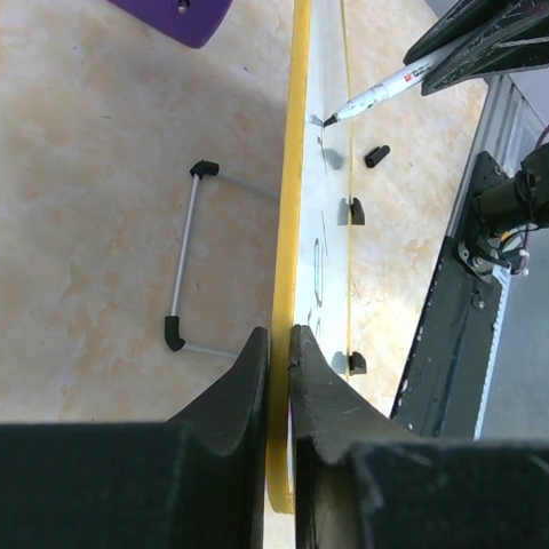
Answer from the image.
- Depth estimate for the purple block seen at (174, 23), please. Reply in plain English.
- I'd estimate 15.9 inches.
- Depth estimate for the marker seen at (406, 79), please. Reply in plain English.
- I'd estimate 9.6 inches.
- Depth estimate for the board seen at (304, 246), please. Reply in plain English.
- I'd estimate 6.6 inches.
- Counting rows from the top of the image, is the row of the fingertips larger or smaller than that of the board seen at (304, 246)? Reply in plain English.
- The row number is larger for the fingertips.
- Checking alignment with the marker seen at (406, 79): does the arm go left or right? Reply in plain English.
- Hmm, right.
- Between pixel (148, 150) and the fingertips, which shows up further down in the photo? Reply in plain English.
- The fingertips are further down in the photo.
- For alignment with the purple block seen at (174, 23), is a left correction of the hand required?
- yep
